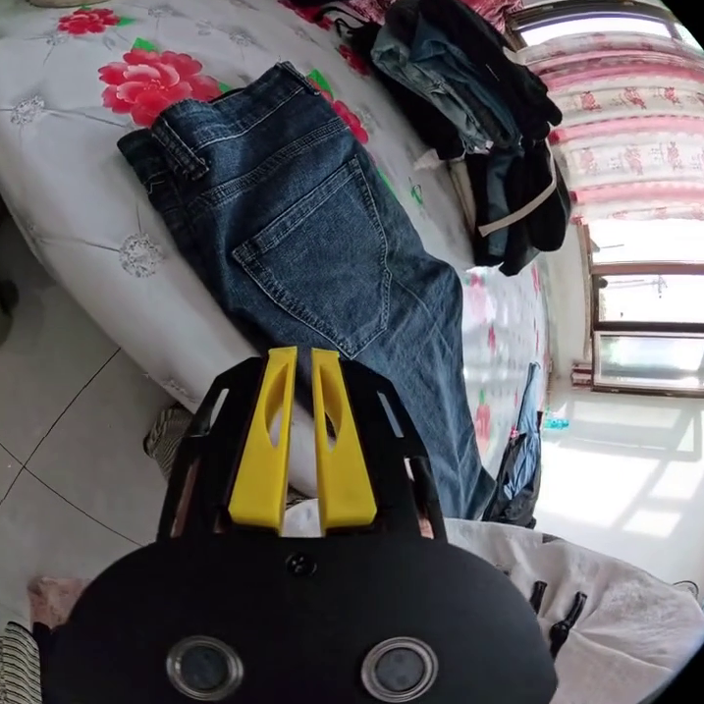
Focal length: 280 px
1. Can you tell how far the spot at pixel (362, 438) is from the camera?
82 mm.
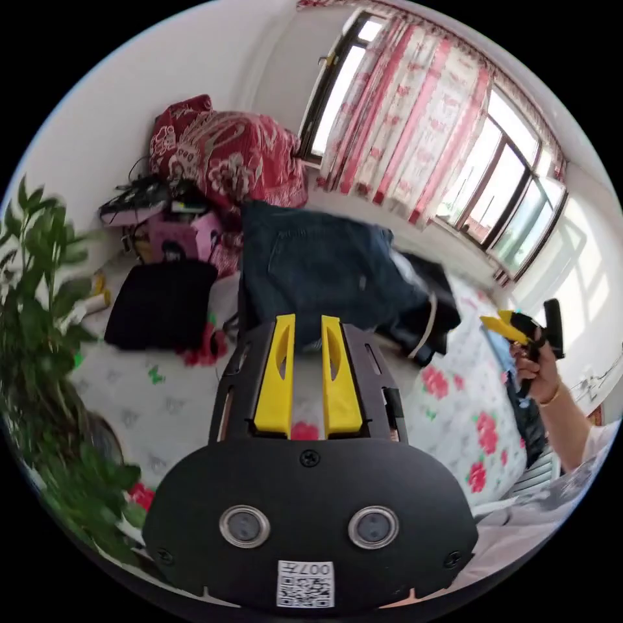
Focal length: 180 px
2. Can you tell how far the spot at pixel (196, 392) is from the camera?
339 mm.
